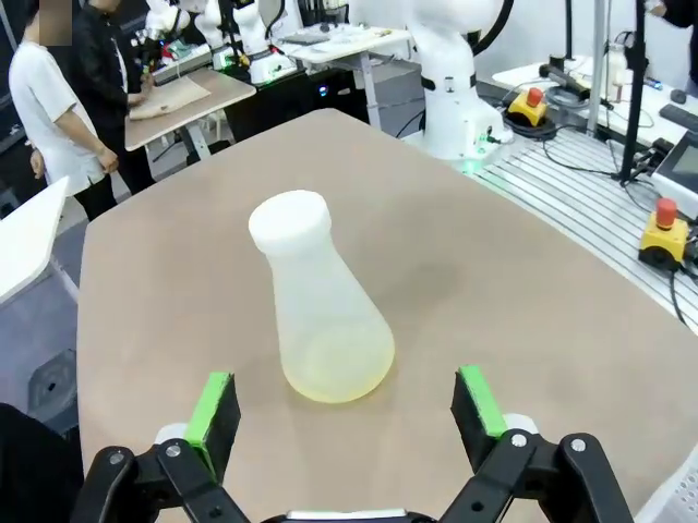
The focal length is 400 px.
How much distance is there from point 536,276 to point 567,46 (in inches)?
50.26

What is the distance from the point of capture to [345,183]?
584 millimetres

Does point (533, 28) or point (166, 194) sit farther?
point (533, 28)

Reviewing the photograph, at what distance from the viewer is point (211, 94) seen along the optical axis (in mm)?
1643

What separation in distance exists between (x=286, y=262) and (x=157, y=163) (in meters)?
3.54

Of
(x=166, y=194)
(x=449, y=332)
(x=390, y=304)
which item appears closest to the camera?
(x=449, y=332)

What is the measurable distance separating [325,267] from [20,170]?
5184 mm

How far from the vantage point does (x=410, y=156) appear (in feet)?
1.99

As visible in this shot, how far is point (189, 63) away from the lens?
3.12 metres

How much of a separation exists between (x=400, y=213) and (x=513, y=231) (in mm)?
146

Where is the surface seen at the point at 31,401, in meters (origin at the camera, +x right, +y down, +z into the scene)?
(-1.059, 0.446, 0.961)

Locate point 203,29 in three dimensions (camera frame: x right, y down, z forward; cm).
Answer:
(-88.7, -147.6, 201.4)

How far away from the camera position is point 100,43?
1350mm

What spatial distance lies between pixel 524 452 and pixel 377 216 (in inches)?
17.17

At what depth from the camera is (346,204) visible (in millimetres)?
542

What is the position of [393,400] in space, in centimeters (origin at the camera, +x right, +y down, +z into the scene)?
(3.9, 11.1, 31.8)

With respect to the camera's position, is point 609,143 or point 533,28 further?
point 533,28

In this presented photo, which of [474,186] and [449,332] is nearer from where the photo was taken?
[449,332]

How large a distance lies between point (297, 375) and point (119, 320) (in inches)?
11.76

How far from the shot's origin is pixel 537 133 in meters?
0.84

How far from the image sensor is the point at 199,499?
0.08 meters

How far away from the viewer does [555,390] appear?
289 millimetres

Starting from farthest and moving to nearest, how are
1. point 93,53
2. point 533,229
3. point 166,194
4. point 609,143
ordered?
point 93,53 → point 609,143 → point 166,194 → point 533,229
